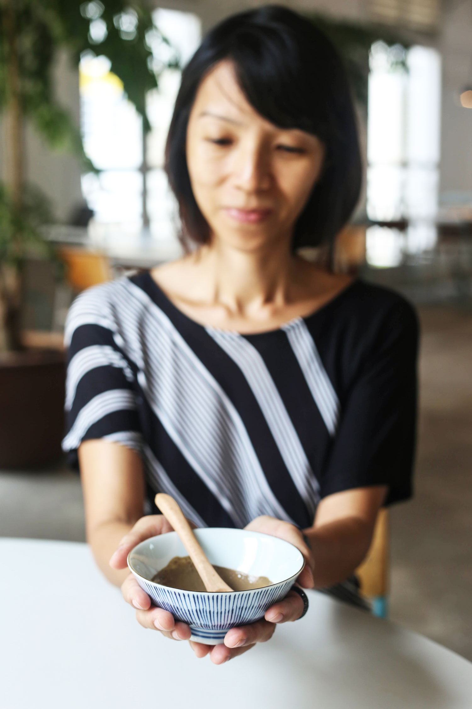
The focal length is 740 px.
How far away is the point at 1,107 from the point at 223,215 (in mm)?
2054

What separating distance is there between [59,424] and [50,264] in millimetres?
710

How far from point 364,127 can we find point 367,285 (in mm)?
8052

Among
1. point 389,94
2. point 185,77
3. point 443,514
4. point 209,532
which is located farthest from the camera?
point 389,94

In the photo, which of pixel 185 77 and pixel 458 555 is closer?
pixel 185 77

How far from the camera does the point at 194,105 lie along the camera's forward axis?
1.01m

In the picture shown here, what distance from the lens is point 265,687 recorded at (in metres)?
0.58

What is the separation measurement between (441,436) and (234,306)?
2.65m

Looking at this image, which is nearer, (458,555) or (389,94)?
(458,555)

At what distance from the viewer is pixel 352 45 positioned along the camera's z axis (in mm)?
6340

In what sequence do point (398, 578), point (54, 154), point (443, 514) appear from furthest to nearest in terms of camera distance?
point (54, 154)
point (443, 514)
point (398, 578)

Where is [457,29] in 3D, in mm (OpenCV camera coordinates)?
(2804, -4108, 9367)

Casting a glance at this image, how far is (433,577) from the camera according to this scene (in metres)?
2.21

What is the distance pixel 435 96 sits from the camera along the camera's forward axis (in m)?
9.33

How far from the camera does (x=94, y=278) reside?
3.10m

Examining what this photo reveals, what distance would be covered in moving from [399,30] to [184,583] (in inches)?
365

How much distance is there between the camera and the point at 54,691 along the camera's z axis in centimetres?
57

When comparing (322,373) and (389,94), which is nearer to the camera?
(322,373)

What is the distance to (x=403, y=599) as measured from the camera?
209 cm

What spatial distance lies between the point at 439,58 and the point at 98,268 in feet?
25.4

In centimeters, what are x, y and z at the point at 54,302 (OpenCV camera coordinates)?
(-99, -29, 406)

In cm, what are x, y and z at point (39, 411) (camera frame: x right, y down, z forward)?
(-74, 21, 278)

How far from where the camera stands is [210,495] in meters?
1.00
